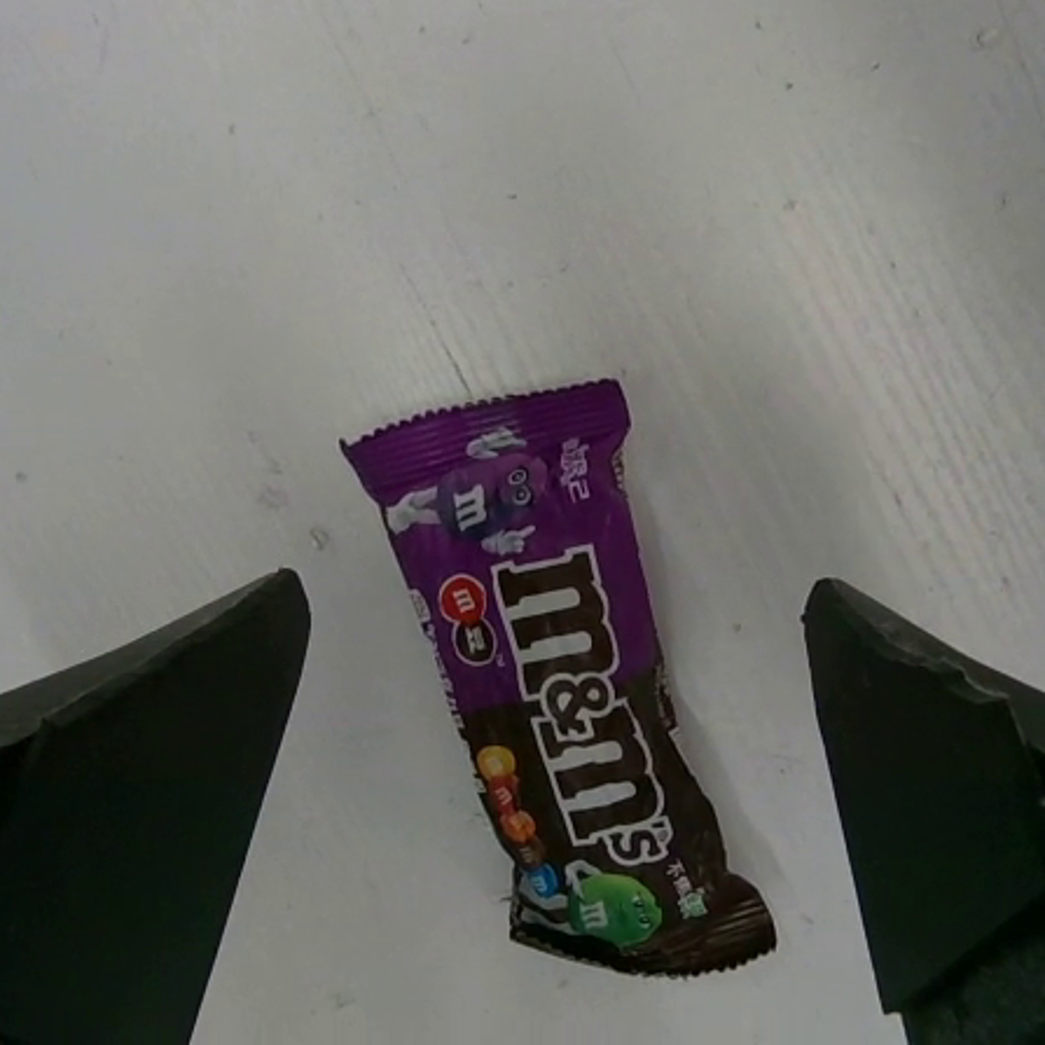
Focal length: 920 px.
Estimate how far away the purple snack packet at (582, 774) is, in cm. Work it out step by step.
Real span: about 13.1 cm
Endpoints: (478, 405), (639, 974)
Span in the image = sqrt((639 - 478)^2 + (974 - 405)^2) = 591 px
Distance = focal length * real span / span in the image = 920 * 13.1 / 591 = 20.4 cm
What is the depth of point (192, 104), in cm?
20.8
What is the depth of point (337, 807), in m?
0.230
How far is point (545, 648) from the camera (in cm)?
19.3
